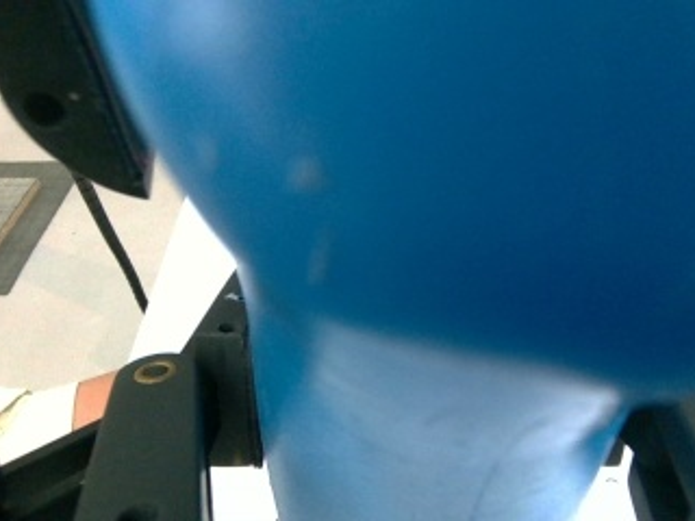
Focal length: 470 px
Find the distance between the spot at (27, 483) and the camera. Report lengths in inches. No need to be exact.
3 in
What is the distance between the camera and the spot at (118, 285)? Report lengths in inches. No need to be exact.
30 in
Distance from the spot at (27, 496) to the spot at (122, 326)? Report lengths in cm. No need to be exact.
72 cm
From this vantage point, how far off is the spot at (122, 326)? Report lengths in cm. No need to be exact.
72 cm
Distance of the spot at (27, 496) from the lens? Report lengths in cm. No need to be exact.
7 cm
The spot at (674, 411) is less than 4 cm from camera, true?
nope
